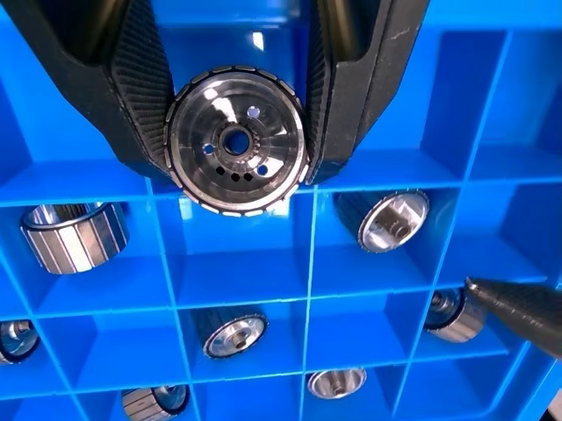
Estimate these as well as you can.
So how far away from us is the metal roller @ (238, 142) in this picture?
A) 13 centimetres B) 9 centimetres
B) 9 centimetres
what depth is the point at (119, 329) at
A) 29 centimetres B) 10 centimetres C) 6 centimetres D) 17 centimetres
D) 17 centimetres
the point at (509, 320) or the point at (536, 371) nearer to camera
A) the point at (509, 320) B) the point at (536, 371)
A) the point at (509, 320)
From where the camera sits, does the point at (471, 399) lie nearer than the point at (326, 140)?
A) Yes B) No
B) No
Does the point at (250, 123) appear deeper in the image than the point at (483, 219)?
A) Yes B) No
B) No
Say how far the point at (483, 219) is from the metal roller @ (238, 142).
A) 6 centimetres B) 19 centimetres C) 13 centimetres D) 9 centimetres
C) 13 centimetres
